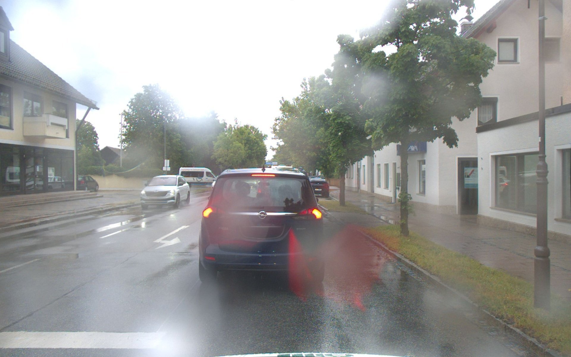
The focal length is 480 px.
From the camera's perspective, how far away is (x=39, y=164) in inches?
1142

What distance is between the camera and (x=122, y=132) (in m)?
46.7

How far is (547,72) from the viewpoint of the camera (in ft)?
17.3

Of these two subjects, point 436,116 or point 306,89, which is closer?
point 436,116

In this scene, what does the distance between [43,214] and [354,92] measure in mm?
15598

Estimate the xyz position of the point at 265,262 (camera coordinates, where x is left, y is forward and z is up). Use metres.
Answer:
(0.31, 6.17, -1.06)

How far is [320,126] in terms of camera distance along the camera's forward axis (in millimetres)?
25183

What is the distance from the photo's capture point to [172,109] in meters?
51.9

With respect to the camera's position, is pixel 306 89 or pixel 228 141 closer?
pixel 306 89

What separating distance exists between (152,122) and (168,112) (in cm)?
220

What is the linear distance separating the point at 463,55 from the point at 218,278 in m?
7.86

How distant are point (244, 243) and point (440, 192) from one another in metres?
15.7

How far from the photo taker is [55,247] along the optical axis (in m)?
10.8

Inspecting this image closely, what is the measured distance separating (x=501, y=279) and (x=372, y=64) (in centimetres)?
546

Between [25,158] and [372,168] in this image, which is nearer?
[25,158]

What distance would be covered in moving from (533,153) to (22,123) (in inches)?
1007

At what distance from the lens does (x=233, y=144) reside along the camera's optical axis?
69.0 m

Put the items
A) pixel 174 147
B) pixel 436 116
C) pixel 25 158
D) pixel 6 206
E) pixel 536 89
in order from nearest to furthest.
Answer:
pixel 436 116 < pixel 536 89 < pixel 6 206 < pixel 25 158 < pixel 174 147

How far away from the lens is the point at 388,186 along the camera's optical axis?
3283 cm

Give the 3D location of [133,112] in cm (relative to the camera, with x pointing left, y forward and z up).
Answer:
(1795, 5486, 690)

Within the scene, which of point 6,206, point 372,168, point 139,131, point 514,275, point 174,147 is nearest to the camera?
point 514,275

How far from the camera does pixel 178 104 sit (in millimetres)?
52790

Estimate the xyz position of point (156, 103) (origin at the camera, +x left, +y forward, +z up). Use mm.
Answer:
(14309, 51289, 7345)
